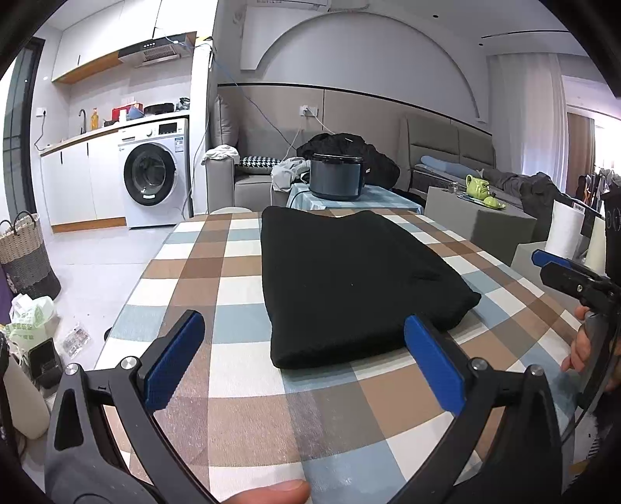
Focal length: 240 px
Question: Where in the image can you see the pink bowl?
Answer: No pink bowl in this image

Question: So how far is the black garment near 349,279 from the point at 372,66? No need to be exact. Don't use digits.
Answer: Three hundred forty-one centimetres

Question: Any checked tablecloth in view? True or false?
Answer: True

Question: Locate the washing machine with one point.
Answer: 155,182

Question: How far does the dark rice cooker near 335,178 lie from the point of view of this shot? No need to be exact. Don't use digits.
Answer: One hundred twenty centimetres

